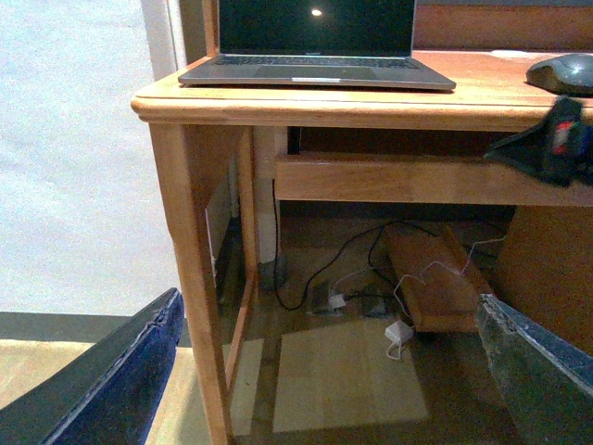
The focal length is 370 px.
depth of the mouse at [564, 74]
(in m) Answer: ~0.392 metres.
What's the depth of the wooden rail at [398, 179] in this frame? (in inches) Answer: ~15.2 inches.
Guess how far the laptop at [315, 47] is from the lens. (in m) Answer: ~0.559 metres.
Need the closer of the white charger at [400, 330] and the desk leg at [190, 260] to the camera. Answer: The desk leg.
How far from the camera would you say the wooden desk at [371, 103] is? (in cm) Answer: ~35.9 centimetres.
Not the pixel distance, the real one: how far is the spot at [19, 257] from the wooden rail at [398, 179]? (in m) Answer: ~0.879 metres.
